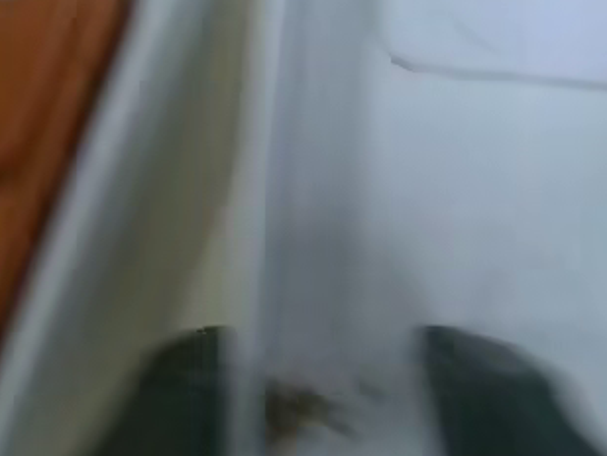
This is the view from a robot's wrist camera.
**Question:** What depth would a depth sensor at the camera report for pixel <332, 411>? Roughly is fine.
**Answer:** 10 centimeters.

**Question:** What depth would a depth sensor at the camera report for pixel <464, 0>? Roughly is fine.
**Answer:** 12 centimeters.

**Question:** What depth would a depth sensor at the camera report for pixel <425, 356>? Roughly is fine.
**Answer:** 9 centimeters.

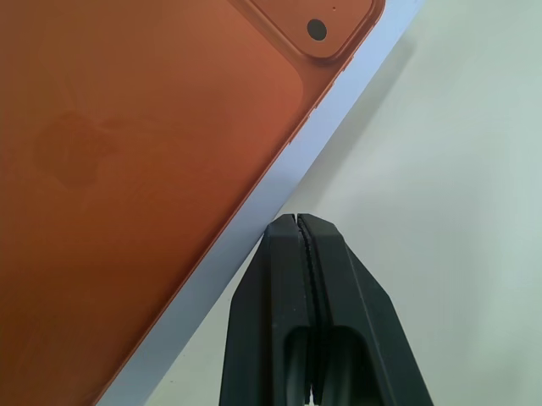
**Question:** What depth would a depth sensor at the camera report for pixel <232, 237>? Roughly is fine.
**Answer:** 9 centimeters.

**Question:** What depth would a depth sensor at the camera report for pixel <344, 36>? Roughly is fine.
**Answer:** 11 centimeters.

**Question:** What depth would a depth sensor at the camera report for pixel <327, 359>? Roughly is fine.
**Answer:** 6 centimeters.

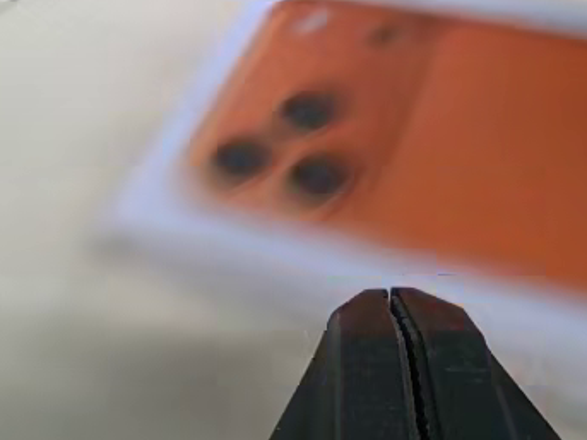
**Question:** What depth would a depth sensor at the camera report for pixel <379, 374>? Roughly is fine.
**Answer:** 7 centimeters.

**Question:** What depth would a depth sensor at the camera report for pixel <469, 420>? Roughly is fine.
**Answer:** 6 centimeters.

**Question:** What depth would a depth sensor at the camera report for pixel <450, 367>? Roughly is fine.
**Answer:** 7 centimeters.

